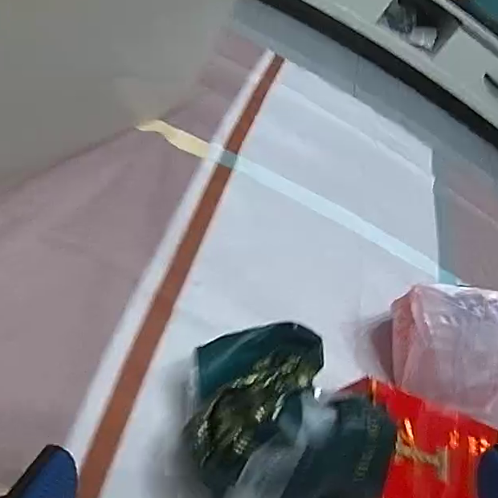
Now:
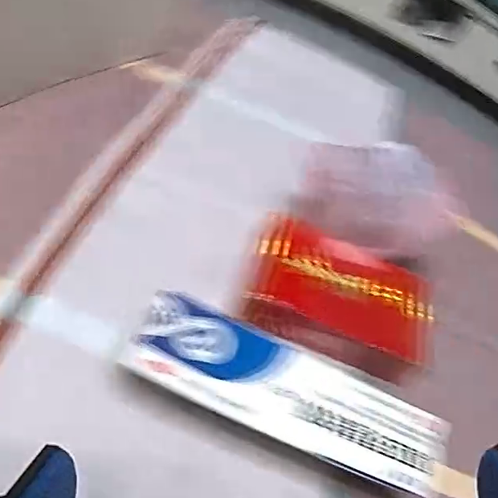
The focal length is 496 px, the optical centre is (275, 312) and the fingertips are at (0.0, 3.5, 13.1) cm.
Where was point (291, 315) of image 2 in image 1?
out of view
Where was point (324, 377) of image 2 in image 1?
out of view
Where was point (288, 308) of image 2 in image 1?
out of view
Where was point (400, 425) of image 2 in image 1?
out of view
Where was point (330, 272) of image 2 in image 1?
[422, 451]
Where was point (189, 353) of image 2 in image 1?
out of view
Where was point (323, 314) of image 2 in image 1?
out of view
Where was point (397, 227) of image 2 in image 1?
[496, 386]
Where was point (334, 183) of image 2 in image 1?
[435, 340]
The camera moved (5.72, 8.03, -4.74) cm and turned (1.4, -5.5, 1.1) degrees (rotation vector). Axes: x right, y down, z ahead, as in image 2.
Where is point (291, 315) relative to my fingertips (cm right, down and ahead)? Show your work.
Match in image 1: out of view, so can't triangulate
Depth ≈ 21.7 cm
Right of the camera = (x - centre x) · depth / focal length = (291 - 275) · 21.7 / 496 = 0.7 cm
Down from the camera = (y - centre y) · depth / focal length = (315 - 312) · 21.7 / 496 = 0.1 cm
Offset = (right, down, depth) - fingertips = (0.7, 0.1, 21.7) - (0.0, 3.5, 13.1) = (0.7, -3.4, 8.6) cm
Between the fingers? no
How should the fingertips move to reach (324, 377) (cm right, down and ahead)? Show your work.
Match in image 1: out of view, so can't triangulate
Depth ≈ 20.2 cm
Right of the camera = (x - centre x) · depth / focal length = (324 - 275) · 20.2 / 496 = 2.0 cm
Down from the camera = (y - centre y) · depth / focal length = (377 - 312) · 20.2 / 496 = 2.6 cm
Offset = (right, down, depth) - fingertips = (2.0, 2.6, 20.2) - (0.0, 3.5, 13.1) = (2.0, -0.9, 7.1) cm
Between the fingers? no
